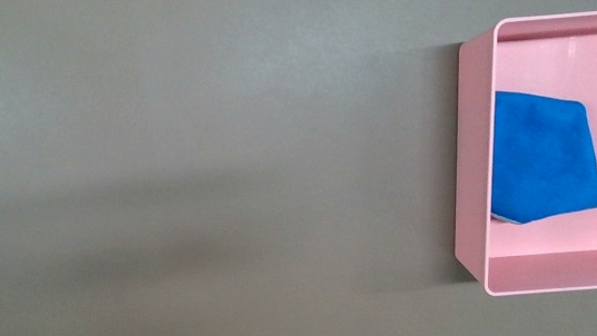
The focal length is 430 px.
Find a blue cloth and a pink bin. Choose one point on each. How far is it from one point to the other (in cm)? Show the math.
Blue cloth: at (547, 175), depth: about 55.5 cm
Pink bin: at (547, 56), depth: about 56.1 cm
Difference in the image plane: about 15.7 cm
Depth difference = 56.1 - 55.5 = 0.6 cm
Straight-line distance = sqrt(difference in the image plane^2 + depth difference^2) = sqrt(15.7^2 + 0.6^2) = 15.7 cm
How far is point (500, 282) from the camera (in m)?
0.553
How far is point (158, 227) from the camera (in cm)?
61.9
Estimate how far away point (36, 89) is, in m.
0.581
